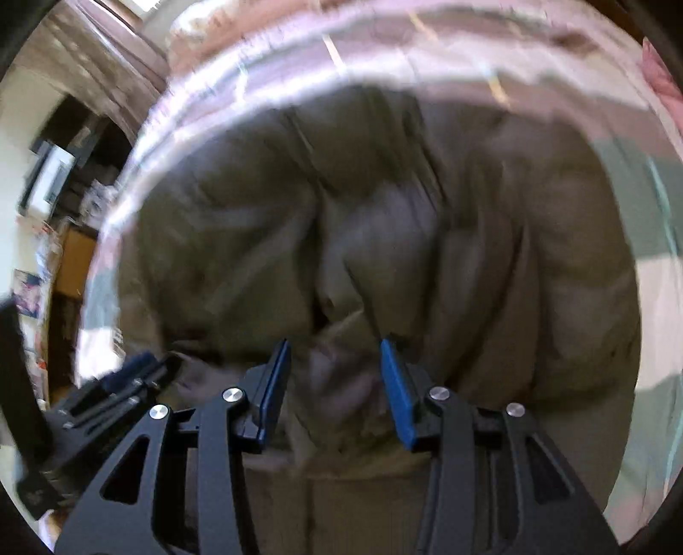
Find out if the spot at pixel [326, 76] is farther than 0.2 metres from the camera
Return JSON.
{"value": true}
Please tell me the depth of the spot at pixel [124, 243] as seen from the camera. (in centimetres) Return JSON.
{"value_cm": 24.2}
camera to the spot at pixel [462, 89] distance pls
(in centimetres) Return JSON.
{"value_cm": 25.6}
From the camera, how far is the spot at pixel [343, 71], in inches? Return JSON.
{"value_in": 13.6}
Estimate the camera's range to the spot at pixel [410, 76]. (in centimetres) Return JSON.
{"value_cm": 29.3}
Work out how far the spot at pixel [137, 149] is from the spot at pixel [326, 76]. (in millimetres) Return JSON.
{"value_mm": 710}
